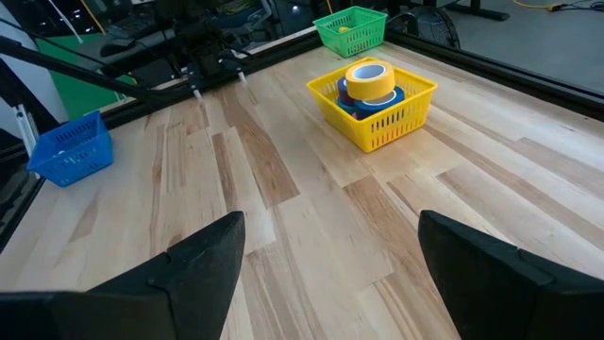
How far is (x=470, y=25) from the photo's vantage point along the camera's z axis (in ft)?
8.93

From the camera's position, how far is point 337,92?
1.530 ft

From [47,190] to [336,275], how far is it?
1.814 ft

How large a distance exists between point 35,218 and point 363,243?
0.51 metres

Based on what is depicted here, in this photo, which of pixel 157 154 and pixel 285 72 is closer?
pixel 157 154

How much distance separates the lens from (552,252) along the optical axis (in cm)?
23.3

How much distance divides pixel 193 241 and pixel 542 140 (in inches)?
14.74

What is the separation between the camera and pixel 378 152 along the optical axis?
37.8 cm

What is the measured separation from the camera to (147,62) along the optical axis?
101.1 centimetres

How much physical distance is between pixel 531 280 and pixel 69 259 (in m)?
0.47

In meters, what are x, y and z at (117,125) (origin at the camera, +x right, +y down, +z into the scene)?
(-0.422, -0.101, 0.678)

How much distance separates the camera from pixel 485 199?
285 millimetres

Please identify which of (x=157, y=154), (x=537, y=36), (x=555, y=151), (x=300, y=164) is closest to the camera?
(x=555, y=151)

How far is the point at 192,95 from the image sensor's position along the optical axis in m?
0.70

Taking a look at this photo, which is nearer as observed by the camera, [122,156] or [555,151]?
[555,151]

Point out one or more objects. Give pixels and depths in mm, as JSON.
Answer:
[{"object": "top roll", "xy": [371, 80], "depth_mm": 361}]

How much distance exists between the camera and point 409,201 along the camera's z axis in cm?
30.7

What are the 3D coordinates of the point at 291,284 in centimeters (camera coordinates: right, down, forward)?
(-1.4, 10.1, 27.0)
